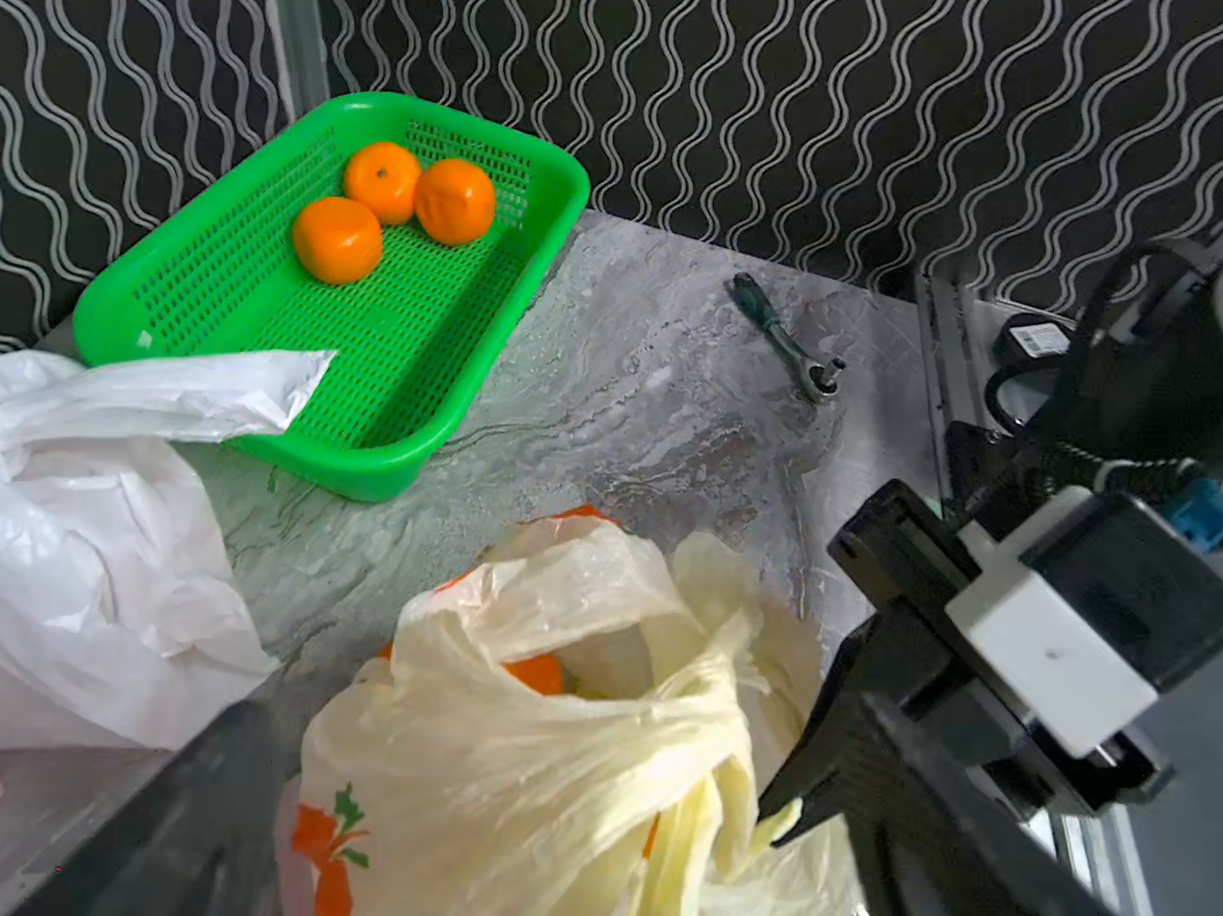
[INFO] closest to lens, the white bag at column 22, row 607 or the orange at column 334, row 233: the white bag
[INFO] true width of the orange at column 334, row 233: 3.0 inches
